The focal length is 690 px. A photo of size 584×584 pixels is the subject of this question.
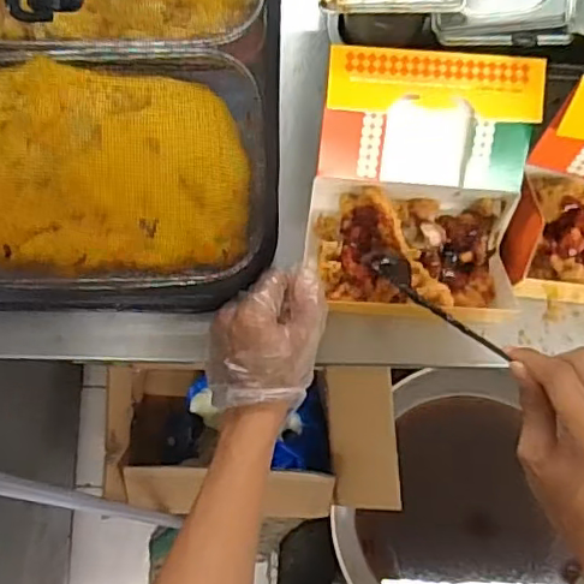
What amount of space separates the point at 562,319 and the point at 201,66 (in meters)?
0.402

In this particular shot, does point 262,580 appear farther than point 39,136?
Yes

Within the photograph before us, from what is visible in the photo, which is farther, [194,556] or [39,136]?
[39,136]

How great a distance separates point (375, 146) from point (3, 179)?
0.328m

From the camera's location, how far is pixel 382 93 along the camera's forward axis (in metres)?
0.573

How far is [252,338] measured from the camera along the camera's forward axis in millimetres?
561

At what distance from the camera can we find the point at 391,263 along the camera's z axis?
0.575 m

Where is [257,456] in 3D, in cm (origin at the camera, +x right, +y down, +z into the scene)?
(-2.8, 12.9, 54.4)

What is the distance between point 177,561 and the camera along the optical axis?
0.466 metres

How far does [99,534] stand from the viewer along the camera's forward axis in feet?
4.907

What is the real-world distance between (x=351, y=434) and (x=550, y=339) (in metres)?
0.631

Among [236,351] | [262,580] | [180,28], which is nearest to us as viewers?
[236,351]

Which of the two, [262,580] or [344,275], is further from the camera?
[262,580]

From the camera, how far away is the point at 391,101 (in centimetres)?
57.5

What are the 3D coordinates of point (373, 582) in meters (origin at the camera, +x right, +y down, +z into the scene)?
(0.151, 0.553, 1.345)

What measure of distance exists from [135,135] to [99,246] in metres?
0.104

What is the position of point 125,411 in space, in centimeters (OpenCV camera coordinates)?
(-29.4, 21.0, 118.9)

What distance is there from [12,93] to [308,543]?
1118 millimetres

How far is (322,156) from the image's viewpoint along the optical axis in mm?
599

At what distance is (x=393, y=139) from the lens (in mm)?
589

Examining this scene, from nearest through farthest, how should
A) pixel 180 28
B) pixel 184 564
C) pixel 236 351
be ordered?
pixel 184 564 → pixel 236 351 → pixel 180 28

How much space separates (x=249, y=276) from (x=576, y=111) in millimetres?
287

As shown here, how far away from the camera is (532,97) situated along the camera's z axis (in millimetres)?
583
